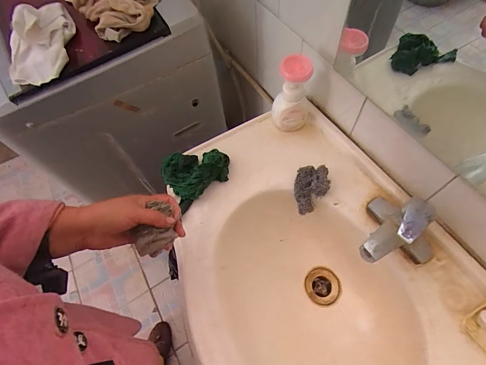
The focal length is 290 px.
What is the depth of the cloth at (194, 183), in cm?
61.3
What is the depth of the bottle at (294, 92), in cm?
63.4
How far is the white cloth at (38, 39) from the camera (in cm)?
61.1
